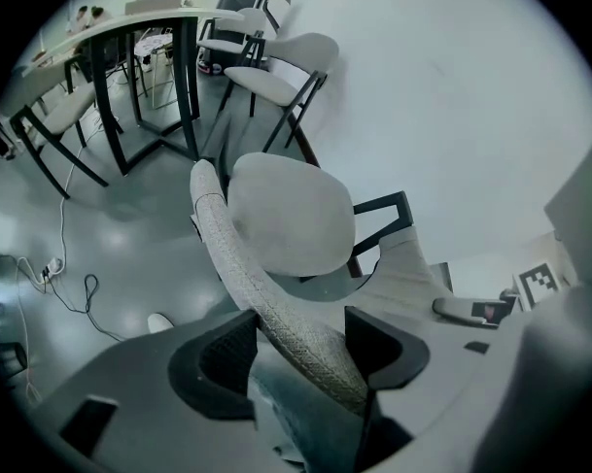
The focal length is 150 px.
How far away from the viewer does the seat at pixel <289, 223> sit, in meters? 0.390
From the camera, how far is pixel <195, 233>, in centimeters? 65.8
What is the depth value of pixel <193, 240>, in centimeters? 64.6
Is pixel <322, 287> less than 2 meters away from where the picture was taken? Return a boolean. true
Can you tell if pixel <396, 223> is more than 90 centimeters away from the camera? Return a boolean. false
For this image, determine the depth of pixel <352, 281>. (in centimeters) 97.8
